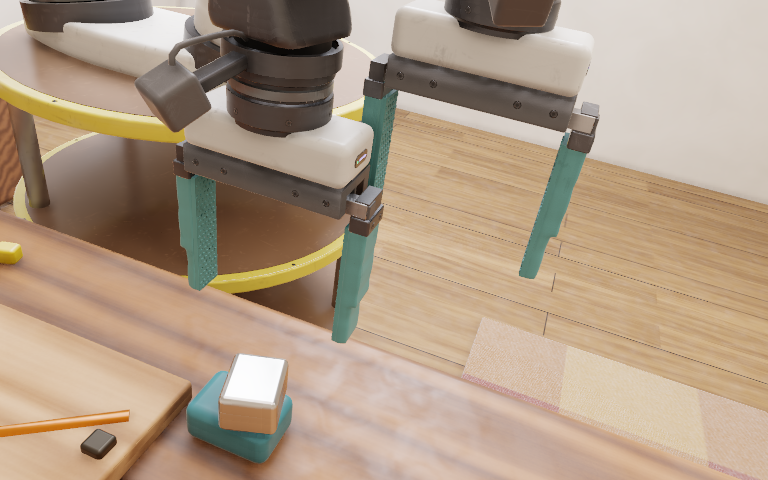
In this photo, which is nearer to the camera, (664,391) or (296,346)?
(296,346)

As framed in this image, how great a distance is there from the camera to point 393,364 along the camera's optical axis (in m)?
0.54

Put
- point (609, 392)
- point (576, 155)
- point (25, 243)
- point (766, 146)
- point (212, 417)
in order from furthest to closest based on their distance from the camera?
point (766, 146), point (609, 392), point (25, 243), point (212, 417), point (576, 155)

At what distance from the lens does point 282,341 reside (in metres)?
0.55

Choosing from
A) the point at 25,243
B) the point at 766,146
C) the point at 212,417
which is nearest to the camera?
the point at 212,417

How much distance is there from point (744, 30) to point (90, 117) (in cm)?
297.8

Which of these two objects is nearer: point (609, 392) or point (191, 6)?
point (609, 392)

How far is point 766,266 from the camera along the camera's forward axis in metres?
2.43

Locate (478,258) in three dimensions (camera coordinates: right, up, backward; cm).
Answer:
(35.7, -7.0, -216.8)

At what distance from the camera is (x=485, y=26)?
1.000ft

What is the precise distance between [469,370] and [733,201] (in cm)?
212.6

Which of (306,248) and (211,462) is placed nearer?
(211,462)

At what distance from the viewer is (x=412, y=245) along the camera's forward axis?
7.153 feet

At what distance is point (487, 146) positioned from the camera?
313.2 cm

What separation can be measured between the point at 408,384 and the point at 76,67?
23.59 inches

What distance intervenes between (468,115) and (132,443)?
3109 mm

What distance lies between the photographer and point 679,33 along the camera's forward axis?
109.02 inches

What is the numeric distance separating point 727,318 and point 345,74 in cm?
183.1

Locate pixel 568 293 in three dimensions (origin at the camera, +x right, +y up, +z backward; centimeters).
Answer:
(66.1, -19.2, -205.6)

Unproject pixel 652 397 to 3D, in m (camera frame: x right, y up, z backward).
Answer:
(0.773, -0.454, -1.652)

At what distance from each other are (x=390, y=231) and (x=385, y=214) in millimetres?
130

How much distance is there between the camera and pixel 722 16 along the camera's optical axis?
267.8 centimetres

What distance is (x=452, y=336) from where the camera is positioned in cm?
177.2
